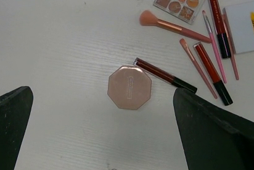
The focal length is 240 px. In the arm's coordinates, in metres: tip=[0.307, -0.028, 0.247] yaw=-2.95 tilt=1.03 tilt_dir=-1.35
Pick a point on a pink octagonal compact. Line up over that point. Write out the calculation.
Pink octagonal compact: pixel (129, 88)
Spot straight below the gripper: (115, 96)
Offset right in the picture ≈ 0.020 m
Offset up in the picture ≈ 0.012 m
Picture right, in the arm's axes = (cos(yaw), sin(yaw)) = (cos(-2.95), sin(-2.95)) = (-0.982, -0.190)
Picture up, in the arm's axes = (-sin(yaw), cos(yaw)) = (0.190, -0.982)
Move = offset right · picture right + offset up · picture up = 0.020 · (-0.982, -0.190) + 0.012 · (0.190, -0.982) = (-0.017, -0.016) m
Goal = tip + move = (0.307, -0.028) + (-0.017, -0.016) = (0.290, -0.044) m
Length of the move = √((-0.017)² + (-0.016)²) = 0.023 m
Lined up to begin with (within 0.02 m)? 0.023 ≥ 0.02, so no
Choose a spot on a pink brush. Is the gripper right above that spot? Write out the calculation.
Pink brush: pixel (166, 24)
Spot straight below the gripper: (115, 96)
Offset right in the picture ≈ 0.079 m
Offset up in the picture ≈ 0.110 m
Picture right, in the arm's axes = (cos(yaw), sin(yaw)) = (cos(-2.95), sin(-2.95)) = (-0.982, -0.190)
Picture up, in the arm's axes = (-sin(yaw), cos(yaw)) = (0.190, -0.982)
Move = offset right · picture right + offset up · picture up = 0.079 · (-0.982, -0.190) + 0.110 · (0.190, -0.982) = (-0.057, -0.123) m
Goal = tip + move = (0.307, -0.028) + (-0.057, -0.123) = (0.250, -0.151) m
Length of the move = √((-0.057)² + (-0.123)²) = 0.136 m
Lined up (within 0.02 m)? 0.136 ≥ 0.02, so no
